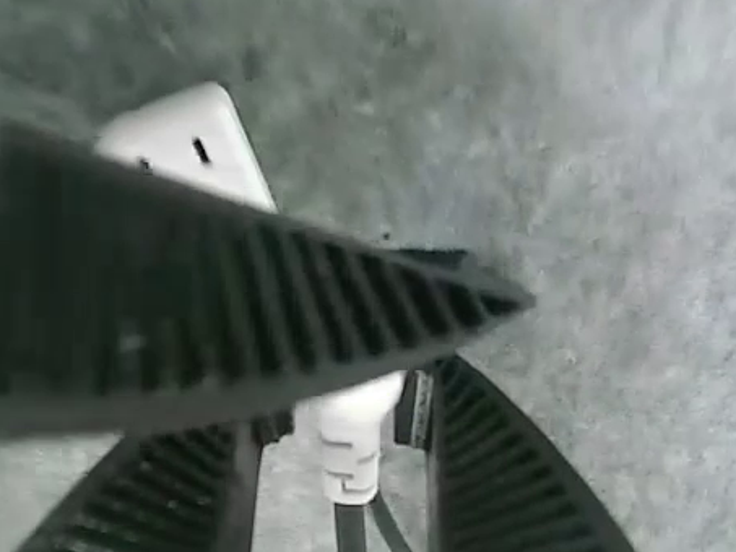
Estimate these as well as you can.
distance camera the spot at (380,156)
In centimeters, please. 19.0
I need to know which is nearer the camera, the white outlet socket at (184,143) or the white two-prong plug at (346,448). white two-prong plug
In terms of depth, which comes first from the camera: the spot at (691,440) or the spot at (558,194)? spot at (558,194)
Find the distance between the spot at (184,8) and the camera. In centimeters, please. 16.9
